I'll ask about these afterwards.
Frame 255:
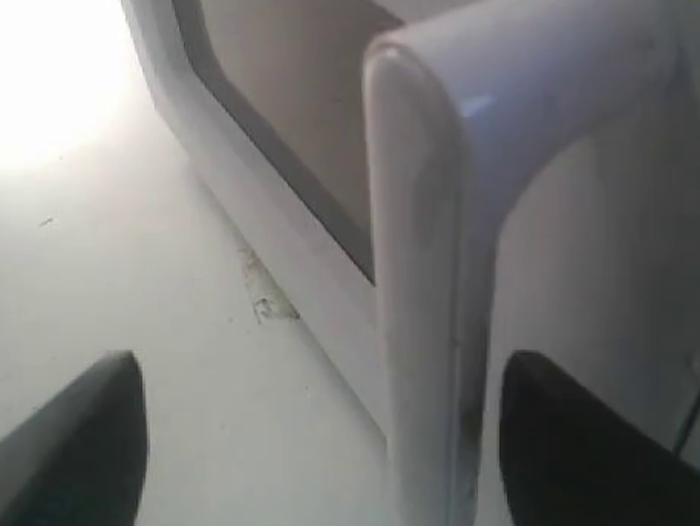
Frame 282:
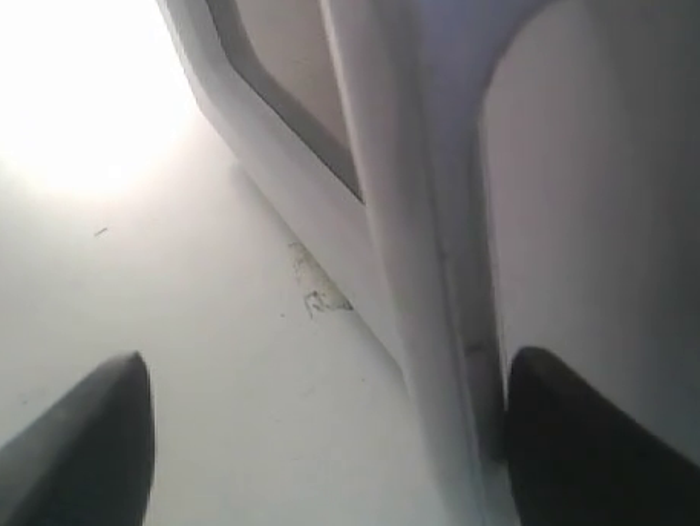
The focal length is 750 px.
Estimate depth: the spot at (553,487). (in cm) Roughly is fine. 10 centimeters.
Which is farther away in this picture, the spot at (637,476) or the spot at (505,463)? The spot at (505,463).
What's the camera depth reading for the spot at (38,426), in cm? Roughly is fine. 9 centimeters.
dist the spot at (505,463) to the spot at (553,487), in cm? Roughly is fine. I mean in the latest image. 2 centimeters.
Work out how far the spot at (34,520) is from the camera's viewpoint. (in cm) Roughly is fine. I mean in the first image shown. 8 centimeters.
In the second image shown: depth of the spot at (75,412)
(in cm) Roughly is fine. 10 centimeters.
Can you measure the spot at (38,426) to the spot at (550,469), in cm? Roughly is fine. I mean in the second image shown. 7 centimeters.
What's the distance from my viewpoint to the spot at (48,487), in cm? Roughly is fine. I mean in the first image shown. 8 centimeters.
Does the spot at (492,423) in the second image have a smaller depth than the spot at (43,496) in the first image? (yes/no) No.
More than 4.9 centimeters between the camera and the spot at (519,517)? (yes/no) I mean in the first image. Yes.
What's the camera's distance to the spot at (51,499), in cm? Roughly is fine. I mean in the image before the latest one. 8 centimeters.
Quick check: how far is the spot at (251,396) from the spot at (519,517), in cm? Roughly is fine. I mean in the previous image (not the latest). 19 centimeters.
